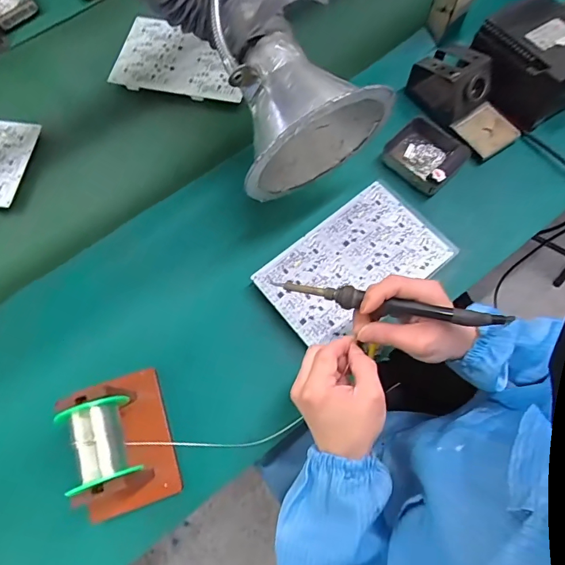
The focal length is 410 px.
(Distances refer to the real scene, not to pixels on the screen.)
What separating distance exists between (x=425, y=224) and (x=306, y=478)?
326 millimetres

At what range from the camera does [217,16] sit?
39.8 centimetres

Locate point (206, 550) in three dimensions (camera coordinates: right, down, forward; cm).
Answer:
(-19.8, 70.1, 106.5)

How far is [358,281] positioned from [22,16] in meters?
0.725

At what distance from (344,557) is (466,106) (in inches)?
20.99

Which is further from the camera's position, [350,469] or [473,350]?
[473,350]

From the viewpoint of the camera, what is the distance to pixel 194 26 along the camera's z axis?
458 mm

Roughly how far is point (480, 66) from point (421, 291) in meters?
0.343

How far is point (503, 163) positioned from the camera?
0.547 m

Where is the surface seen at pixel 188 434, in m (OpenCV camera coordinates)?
(-0.105, 0.170, 0.456)

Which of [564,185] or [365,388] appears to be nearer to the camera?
[365,388]

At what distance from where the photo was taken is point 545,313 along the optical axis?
1.163 metres

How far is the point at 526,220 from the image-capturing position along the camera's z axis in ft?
1.751

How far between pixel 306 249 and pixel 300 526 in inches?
11.55

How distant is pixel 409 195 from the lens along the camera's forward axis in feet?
1.751

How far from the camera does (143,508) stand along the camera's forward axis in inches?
16.98

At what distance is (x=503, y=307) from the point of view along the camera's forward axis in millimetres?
1170

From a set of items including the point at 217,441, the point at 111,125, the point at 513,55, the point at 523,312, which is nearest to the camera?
the point at 217,441

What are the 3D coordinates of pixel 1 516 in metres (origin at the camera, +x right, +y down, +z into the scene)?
(-0.307, 0.257, 0.446)

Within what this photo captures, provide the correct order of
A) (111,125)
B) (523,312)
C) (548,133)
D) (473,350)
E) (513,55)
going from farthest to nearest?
(523,312) > (111,125) > (548,133) > (513,55) > (473,350)

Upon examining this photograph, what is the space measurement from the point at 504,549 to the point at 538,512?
2.6 cm

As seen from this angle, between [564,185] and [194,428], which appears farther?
[564,185]

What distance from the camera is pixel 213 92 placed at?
609 mm
